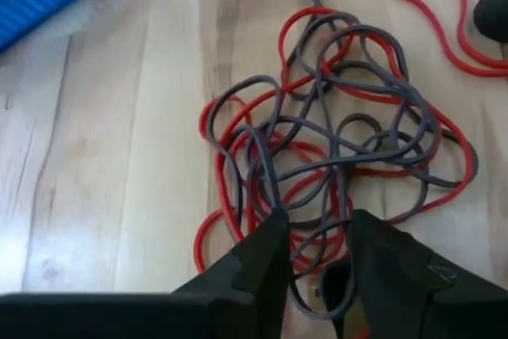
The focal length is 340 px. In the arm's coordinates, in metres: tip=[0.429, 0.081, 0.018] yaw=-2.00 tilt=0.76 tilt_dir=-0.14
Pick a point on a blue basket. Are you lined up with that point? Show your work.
Blue basket: at (6, 3)
Going straight down, the gripper lands at: (331, 233)
Gap right in the image ≈ -0.178 m
Gap up in the image ≈ 0.136 m
Image right, in the arm's axes = (cos(yaw), sin(yaw)) = (cos(-2.00), sin(-2.00)) = (-0.416, -0.909)
Image up, in the arm's axes = (-sin(yaw), cos(yaw)) = (0.909, -0.416)
Move = gap right * image right + gap up * image up = -0.178 * (-0.416, -0.909) + 0.136 * (0.909, -0.416) = (0.198, 0.105) m
New position = tip + move = (0.429, 0.081) + (0.198, 0.105) = (0.627, 0.186) m
Distance to move = sqrt(0.198^2 + 0.105^2) = 0.224 m
Lined up (within 0.02 m)? 0.224 >= 0.02, so no
